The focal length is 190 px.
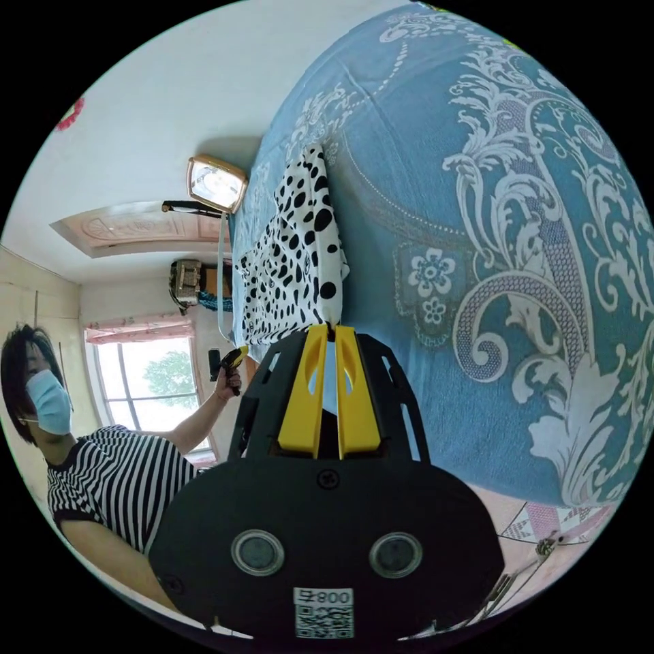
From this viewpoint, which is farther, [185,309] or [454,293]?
[185,309]

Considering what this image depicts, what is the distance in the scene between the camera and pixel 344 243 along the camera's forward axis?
24.8 centimetres

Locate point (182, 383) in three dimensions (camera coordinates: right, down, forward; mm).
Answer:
(-3034, 1066, 3137)

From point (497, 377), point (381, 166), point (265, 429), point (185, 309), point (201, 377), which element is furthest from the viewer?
point (201, 377)

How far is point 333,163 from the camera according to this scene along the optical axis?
0.253m

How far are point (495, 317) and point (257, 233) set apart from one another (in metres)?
0.796

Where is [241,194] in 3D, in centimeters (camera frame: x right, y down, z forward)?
(-55.7, -86.5, 94.2)

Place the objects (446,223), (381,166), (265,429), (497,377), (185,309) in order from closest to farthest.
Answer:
1. (265,429)
2. (497,377)
3. (446,223)
4. (381,166)
5. (185,309)

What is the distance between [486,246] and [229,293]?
3.121 metres

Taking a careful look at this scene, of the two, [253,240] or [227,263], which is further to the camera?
[227,263]

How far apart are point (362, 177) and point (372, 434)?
0.286 metres

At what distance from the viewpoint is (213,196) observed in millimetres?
993

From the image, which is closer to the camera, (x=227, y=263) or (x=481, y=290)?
(x=481, y=290)

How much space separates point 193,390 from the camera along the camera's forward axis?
327.0 cm

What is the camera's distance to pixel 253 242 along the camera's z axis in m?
0.731

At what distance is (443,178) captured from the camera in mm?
122

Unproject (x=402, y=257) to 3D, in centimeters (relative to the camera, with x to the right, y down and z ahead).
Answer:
(7.3, -7.5, 17.5)

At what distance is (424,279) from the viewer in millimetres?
156

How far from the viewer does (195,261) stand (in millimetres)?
2265

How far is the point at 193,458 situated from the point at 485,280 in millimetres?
5153

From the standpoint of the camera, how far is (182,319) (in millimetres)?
2875

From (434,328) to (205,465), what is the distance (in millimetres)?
4941

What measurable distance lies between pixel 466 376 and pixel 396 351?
0.073m
